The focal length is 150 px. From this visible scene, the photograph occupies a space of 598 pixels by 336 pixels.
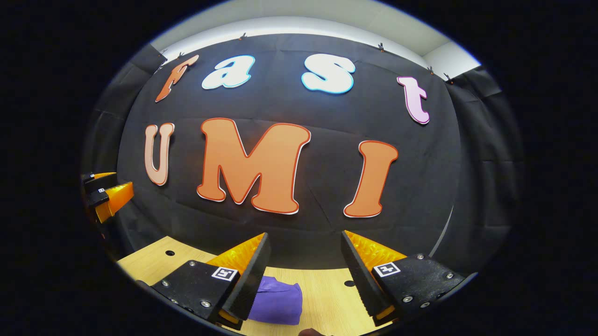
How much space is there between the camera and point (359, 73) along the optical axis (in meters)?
0.405

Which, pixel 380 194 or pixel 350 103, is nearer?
pixel 350 103

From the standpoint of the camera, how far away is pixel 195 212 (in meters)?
0.453

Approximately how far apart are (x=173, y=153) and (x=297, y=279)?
78.0 centimetres

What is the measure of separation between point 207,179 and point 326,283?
686mm

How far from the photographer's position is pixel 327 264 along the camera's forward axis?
0.558 m

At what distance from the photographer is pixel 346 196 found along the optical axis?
46.3 centimetres

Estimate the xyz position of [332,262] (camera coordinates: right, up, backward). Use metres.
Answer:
(0.148, -0.460, -0.554)

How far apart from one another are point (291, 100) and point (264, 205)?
0.374m

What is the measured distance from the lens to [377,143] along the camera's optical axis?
0.437m

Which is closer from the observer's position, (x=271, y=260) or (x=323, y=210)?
(x=323, y=210)

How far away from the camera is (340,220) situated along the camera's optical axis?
1.585 ft

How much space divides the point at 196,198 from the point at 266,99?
1.485 feet

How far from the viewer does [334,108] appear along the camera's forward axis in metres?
0.416

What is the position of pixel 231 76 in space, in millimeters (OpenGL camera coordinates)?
(-246, 393, -389)

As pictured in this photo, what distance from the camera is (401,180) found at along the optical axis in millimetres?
468

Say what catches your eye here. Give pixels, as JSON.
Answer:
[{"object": "garment", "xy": [277, 301]}]

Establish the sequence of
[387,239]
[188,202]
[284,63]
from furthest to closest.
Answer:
1. [387,239]
2. [188,202]
3. [284,63]
